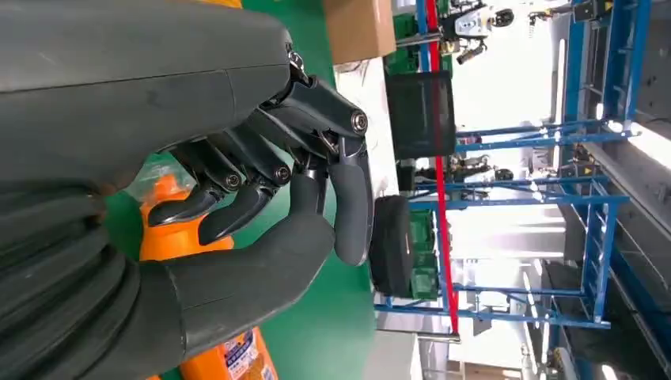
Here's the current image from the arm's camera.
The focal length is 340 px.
### camera to point (151, 252) distance pls
Round it. Reply in plain English.
Roughly 0.30 m.

### Estimate the true distance between point (154, 191) and point (151, 252). Round it. Reply in plain English.
Approximately 0.06 m.

### If I'm looking through this camera, how far away is point (141, 214)? Round it. Reply in plain English.
I'd estimate 0.31 m.

